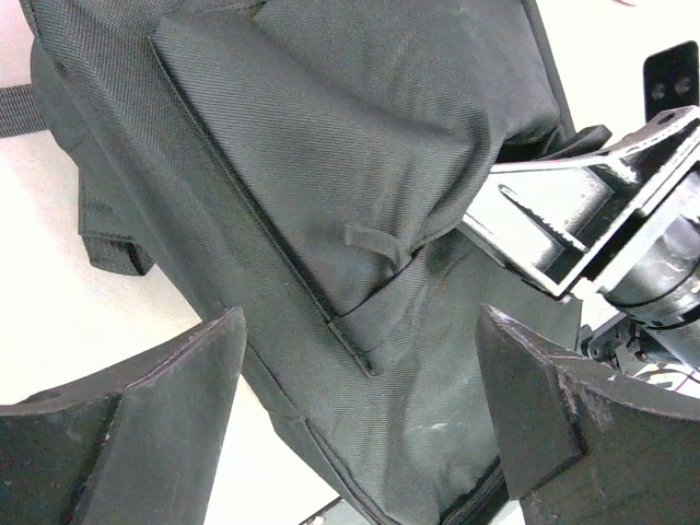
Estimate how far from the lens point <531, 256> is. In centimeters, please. It's 20.0 cm away.
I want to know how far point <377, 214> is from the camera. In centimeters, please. It's about 18.0 cm away.
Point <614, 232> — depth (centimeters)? It's about 19.0 cm away.
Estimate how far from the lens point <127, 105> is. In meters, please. I'd say 0.161 m.
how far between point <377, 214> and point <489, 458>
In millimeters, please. The distance is about 257 mm.
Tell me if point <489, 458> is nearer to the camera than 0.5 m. yes
